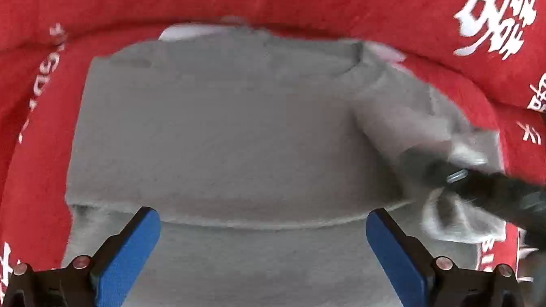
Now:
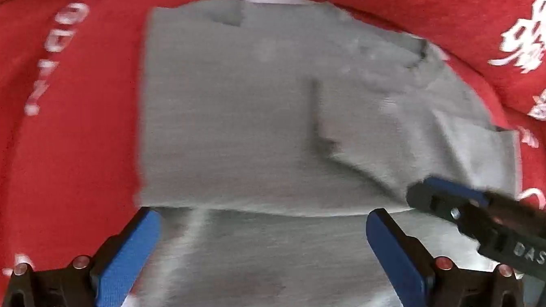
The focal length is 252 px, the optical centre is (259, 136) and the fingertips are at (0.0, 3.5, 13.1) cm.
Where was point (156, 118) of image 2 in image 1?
[95, 150]
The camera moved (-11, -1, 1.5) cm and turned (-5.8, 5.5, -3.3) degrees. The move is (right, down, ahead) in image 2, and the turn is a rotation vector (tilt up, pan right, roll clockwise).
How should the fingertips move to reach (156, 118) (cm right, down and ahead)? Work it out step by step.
In image 1: (95, 150)
Lens distortion: too large to triangulate
Depth ≈ 16.4 cm
Right of the camera ≈ -7.2 cm
Down from the camera ≈ -1.2 cm
Offset = (right, down, depth) - fingertips = (-7.2, -1.2, 16.4) - (0.0, 3.5, 13.1) = (-7.2, -4.7, 3.3) cm
Between the fingers? no
